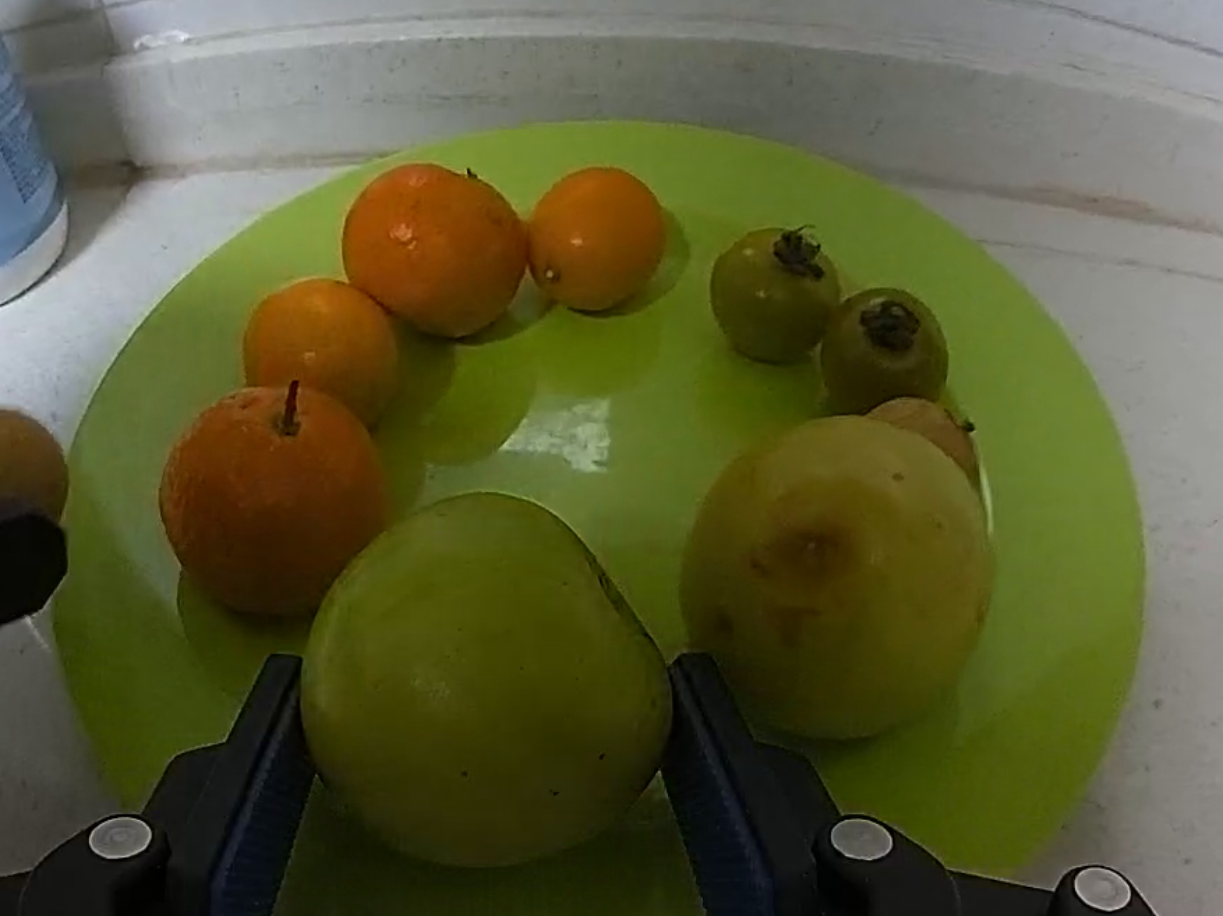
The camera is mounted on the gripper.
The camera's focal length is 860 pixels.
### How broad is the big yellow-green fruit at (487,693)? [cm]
Approximately 4.3 cm

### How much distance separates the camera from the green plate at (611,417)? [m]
Approximately 0.181 m

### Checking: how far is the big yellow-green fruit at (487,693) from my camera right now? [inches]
Approximately 3.7 in

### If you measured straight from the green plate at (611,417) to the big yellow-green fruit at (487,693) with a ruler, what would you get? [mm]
Approximately 98 mm

